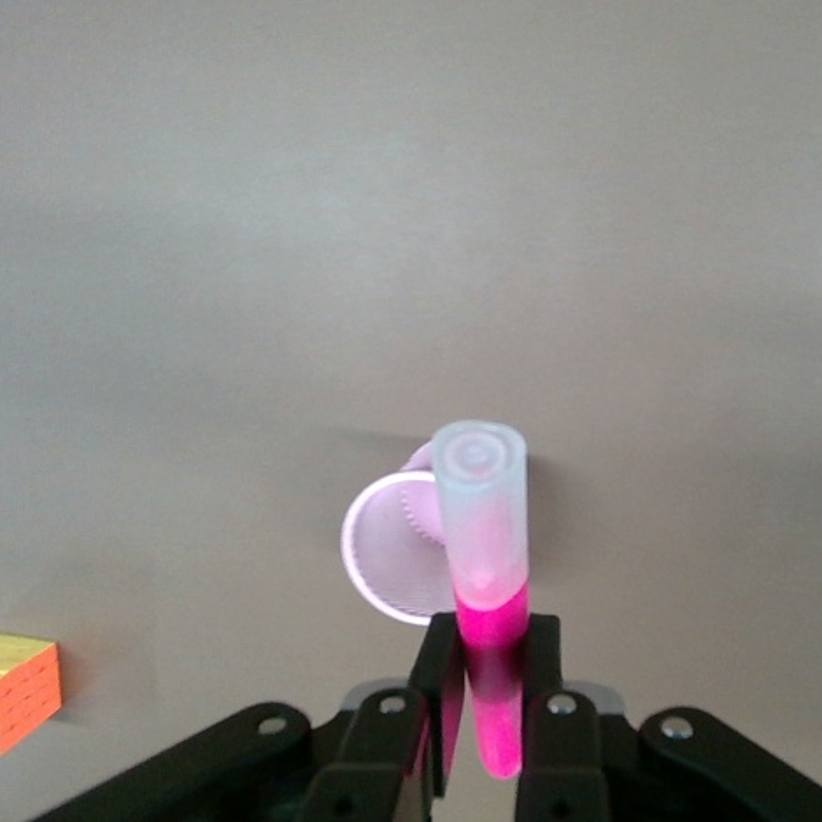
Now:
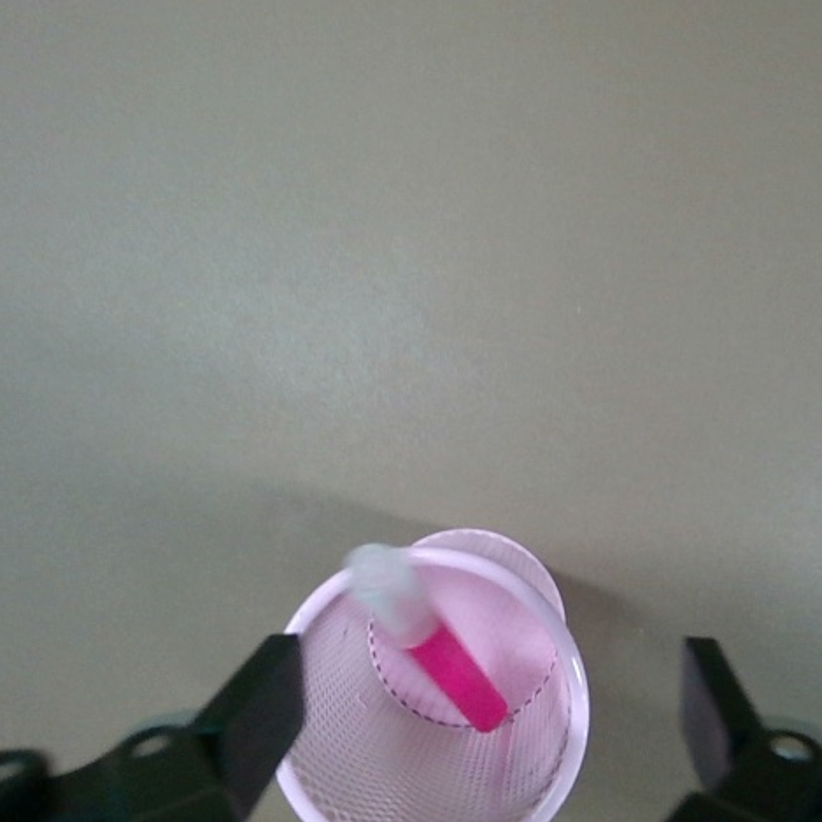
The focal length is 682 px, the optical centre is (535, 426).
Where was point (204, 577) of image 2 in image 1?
[305, 494]
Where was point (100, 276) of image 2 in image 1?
[185, 330]
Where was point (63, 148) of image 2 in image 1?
[134, 253]
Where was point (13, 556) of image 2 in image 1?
[198, 504]
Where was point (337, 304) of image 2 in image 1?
[329, 315]
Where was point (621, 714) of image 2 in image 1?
[564, 525]
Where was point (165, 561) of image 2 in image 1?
[281, 490]
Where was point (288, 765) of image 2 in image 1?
[365, 585]
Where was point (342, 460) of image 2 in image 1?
[362, 411]
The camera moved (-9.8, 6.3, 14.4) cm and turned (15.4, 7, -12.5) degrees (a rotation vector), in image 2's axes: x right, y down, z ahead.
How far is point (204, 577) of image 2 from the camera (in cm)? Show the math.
Match in image 1: (305, 494)
Lens distortion: small
Without the rotation = (305, 494) rotated by (-15.4, -7, 12.5) degrees = (160, 628)
Parallax in y = 628 − 577 = 51 px
Pixels from centre = 628 − 426 = 202 px
Depth = (focal length × move down − pixels from centre × move ahead) / parallax = (682 × 6.3 − 202 × 14.4) / 51 = (4296.6 − 2908.8) / 51 = 1387.8 / 51 = 27.2 cm
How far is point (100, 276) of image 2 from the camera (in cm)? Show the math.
Match in image 1: (185, 330)
Lens distortion: small
Without the rotation = (185, 330) rotated by (-15.4, -7, 12.5) degrees = (91, 426)
Parallax in y = 426 − 276 = 150 px
Pixels from centre = 426 − 426 = 0 px
Depth = (focal length × move down − pixels from centre × move ahead) / parallax = (682 × 6.3 − 0 × 14.4) / 150 = (4296.6 − 0) / 150 = 4296.6 / 150 = 28.6 cm
